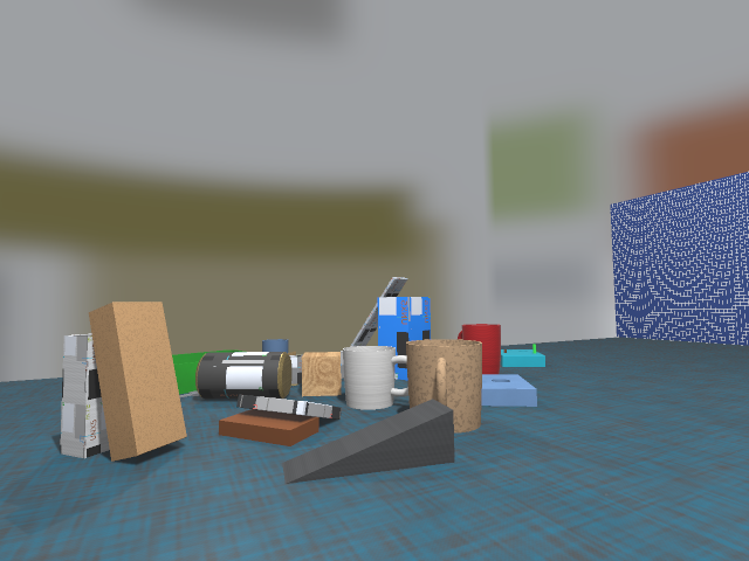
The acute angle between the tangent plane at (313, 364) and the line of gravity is 0°.
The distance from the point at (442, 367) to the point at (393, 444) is 0.097 m.
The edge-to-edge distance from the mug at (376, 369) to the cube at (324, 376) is 0.035 m.
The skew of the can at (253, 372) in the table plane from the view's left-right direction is 3°.
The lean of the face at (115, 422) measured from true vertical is 0°.
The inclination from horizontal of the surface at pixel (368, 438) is 17°.
